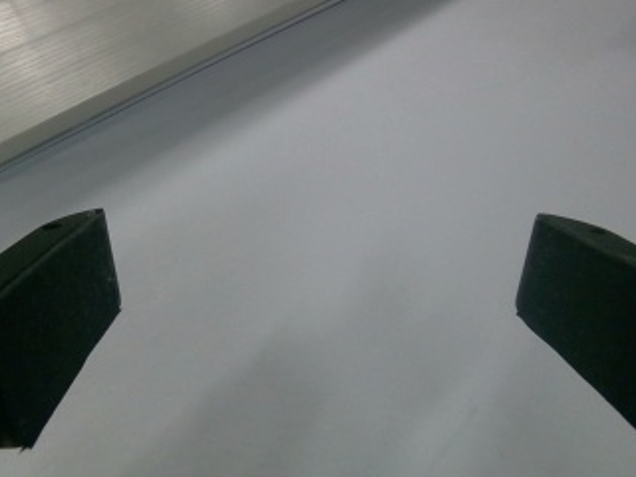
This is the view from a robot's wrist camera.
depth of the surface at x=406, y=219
186 millimeters
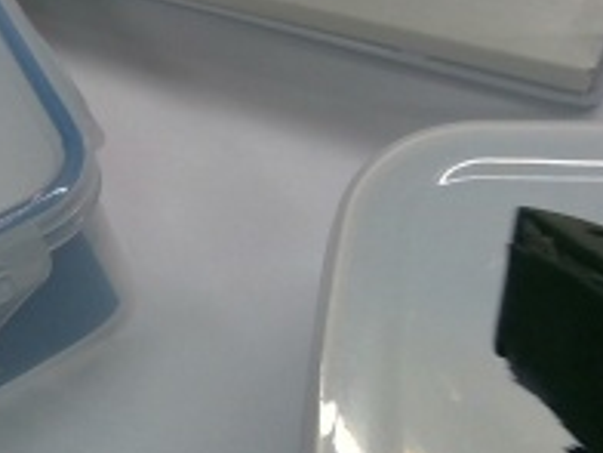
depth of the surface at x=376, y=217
216 millimeters
